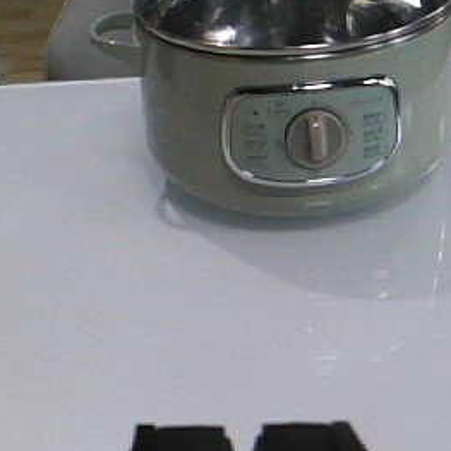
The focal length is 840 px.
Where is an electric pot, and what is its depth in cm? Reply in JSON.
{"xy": [295, 57], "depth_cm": 53.1}
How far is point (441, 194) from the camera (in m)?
0.645
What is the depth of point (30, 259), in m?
0.616
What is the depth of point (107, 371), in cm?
51.3
